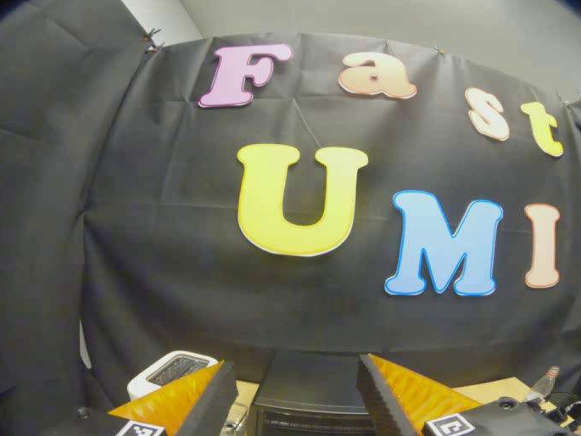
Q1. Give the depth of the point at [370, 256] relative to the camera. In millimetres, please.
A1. roughly 665 millimetres

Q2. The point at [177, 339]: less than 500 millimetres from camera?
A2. nope

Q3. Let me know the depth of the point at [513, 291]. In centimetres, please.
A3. roughly 58.0 centimetres

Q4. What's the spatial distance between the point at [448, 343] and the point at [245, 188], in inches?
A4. roughly 30.0 inches

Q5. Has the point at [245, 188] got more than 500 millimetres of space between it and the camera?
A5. yep

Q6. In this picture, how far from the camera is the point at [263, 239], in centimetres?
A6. roughly 68.8 centimetres

